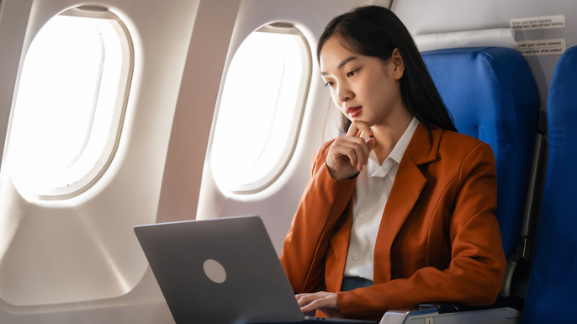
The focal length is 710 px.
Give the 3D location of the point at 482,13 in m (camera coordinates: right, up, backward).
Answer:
(0.78, 0.60, -2.84)

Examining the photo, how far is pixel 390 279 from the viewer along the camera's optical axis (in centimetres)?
209

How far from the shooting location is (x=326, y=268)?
7.46 ft

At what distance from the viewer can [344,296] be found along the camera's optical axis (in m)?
1.95

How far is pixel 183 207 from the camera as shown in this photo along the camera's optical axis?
301cm

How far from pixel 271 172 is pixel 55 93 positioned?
3.55 feet

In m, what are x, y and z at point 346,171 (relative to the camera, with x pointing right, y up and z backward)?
(0.18, -0.03, -2.26)

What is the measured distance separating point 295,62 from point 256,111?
0.39m

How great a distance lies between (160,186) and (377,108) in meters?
1.10

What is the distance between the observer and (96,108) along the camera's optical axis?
3.09 metres

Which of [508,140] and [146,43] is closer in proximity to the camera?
[508,140]

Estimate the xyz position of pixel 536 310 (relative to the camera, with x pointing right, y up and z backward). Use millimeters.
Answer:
(772, -464, -2198)

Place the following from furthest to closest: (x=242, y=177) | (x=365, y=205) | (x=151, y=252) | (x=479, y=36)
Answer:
(x=242, y=177) > (x=479, y=36) > (x=365, y=205) > (x=151, y=252)

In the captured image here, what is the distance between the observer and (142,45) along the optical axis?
286 cm

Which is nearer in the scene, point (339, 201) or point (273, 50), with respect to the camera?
point (339, 201)

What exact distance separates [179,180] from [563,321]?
159 cm

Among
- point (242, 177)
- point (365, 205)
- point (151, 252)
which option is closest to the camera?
point (151, 252)

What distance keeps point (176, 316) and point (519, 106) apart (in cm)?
134

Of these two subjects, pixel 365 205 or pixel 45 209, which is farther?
pixel 45 209

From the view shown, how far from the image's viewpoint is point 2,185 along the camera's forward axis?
8.88 ft

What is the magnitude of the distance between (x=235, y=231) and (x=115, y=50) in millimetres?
1498

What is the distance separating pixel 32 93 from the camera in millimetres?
3028

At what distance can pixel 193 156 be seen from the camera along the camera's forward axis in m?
3.00
